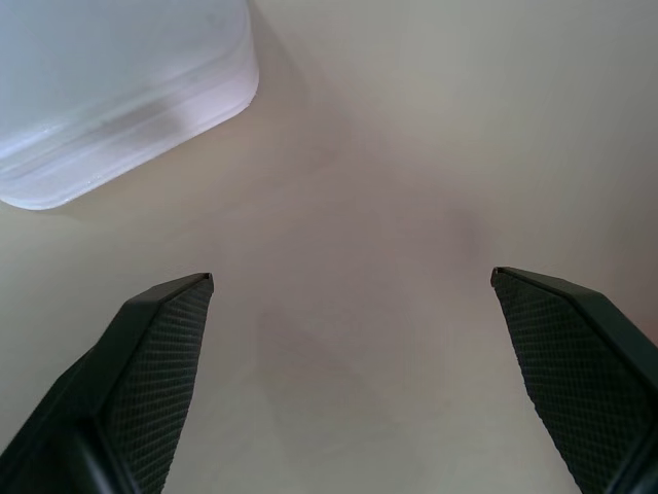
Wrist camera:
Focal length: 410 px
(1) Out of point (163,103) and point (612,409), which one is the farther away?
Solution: point (163,103)
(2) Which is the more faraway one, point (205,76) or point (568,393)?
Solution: point (205,76)
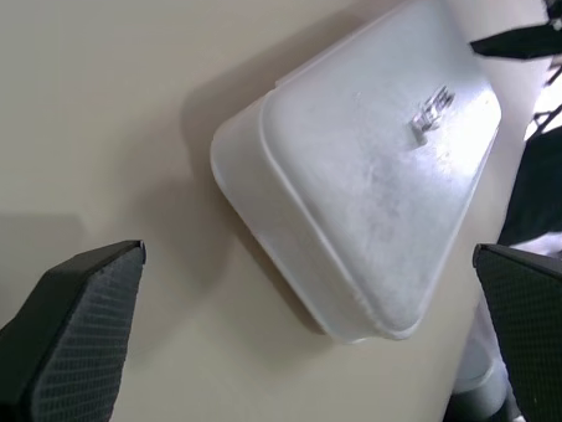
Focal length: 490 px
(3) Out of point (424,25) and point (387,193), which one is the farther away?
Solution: point (424,25)
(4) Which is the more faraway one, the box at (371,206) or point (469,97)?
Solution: point (469,97)
